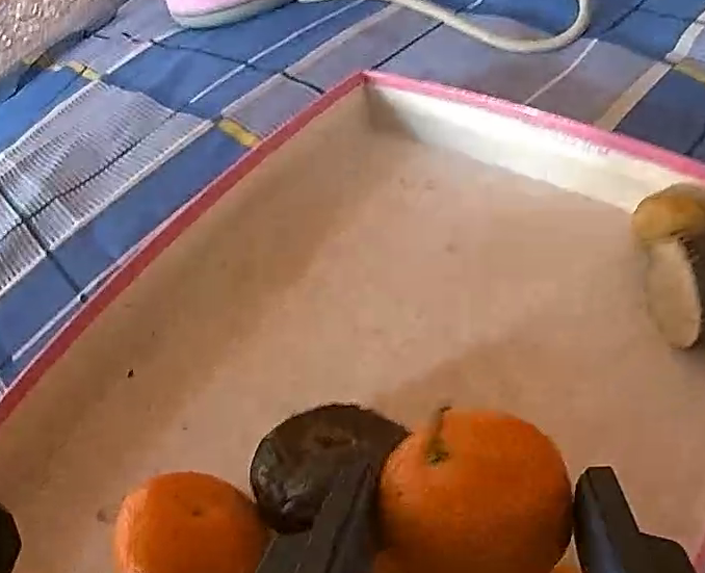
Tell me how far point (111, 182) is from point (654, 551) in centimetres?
29.8

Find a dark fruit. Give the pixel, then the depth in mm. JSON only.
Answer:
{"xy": [317, 467], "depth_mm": 145}

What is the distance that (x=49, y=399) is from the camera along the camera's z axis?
0.19 m

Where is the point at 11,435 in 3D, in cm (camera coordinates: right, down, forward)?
(-11.2, 4.5, 18.2)

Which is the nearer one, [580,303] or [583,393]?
[583,393]

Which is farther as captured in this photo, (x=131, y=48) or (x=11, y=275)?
(x=131, y=48)

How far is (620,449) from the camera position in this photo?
0.16 m

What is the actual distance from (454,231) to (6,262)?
21.9cm

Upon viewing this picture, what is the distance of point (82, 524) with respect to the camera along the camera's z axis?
176 mm

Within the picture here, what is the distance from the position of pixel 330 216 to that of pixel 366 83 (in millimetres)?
62

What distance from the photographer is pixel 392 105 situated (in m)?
0.26

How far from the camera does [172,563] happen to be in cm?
13.1

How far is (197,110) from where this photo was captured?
337 mm

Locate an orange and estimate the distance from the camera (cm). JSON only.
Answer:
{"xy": [478, 514], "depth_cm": 10.3}

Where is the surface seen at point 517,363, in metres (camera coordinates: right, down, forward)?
(0.048, 0.023, 0.184)

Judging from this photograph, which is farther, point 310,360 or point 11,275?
point 11,275

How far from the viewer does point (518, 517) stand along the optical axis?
10.3cm

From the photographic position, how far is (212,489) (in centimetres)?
14.6
